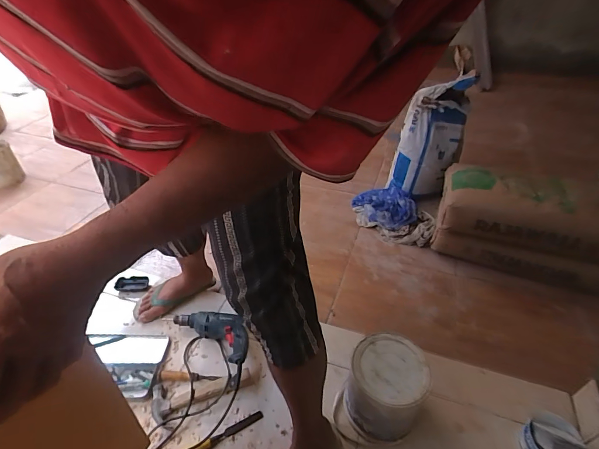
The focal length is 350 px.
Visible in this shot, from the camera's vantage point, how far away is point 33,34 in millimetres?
243

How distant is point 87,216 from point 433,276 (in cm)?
155.0

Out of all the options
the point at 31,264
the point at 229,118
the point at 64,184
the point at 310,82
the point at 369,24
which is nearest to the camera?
the point at 369,24

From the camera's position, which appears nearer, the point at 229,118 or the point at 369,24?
the point at 369,24

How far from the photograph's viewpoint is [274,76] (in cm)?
21.2

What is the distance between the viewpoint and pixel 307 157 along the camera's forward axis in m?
0.33

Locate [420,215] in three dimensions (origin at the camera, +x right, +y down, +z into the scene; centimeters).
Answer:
(52.8, -4.0, 154.0)

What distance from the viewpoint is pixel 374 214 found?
5.030 ft

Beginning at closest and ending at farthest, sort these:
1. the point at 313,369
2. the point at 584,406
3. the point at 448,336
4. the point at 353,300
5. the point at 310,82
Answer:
the point at 310,82
the point at 313,369
the point at 584,406
the point at 448,336
the point at 353,300

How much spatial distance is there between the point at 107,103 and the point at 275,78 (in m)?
0.17

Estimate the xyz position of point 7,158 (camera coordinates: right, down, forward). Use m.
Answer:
(-1.436, -0.326, 1.731)

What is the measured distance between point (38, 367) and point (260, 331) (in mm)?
305

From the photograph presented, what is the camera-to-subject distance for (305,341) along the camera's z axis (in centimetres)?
61.0

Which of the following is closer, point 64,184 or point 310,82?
point 310,82

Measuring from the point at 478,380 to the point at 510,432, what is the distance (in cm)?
13.0

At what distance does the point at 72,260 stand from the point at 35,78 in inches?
7.17

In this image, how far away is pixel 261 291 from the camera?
1.726 ft

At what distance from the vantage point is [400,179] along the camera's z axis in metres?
1.62

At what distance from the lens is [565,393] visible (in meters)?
0.90

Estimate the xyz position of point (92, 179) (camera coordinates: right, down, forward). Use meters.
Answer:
(-1.063, -0.232, 1.805)

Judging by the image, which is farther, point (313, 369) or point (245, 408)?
point (245, 408)

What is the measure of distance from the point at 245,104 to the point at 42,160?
2.26 m

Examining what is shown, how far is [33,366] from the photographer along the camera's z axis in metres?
0.30
